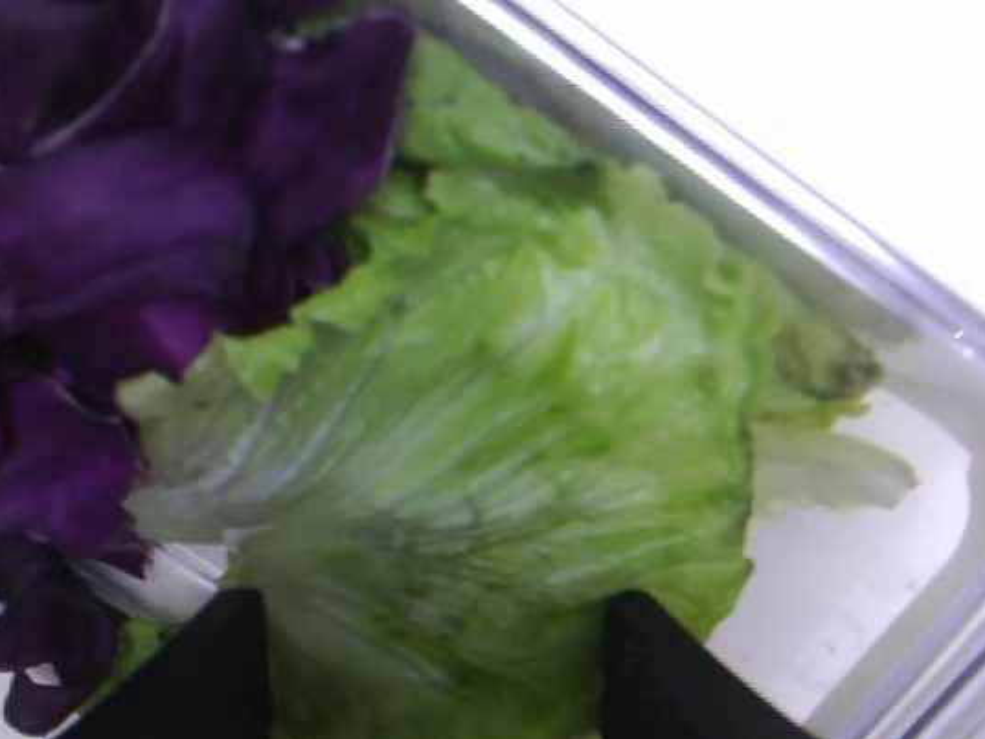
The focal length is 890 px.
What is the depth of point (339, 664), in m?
0.121
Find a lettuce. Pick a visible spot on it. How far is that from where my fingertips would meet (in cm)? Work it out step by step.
Where the fingertips would meet: pixel (437, 661), depth ≈ 11.9 cm
Lettuce: pixel (528, 458), depth ≈ 11.4 cm
Ahead = object depth - fingertip depth = 11.4 - 11.9 = -0.5 cm
Right of the fingertips ≈ 1.2 cm
Down from the fingertips ≈ -2.7 cm
Distance = sqrt(ahead^2 + right^2 + down^2) = sqrt((-0.5)^2 + 1.2^2 + (-2.7)^2) = 3.0 cm
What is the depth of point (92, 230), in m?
0.104
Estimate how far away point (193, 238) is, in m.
0.105
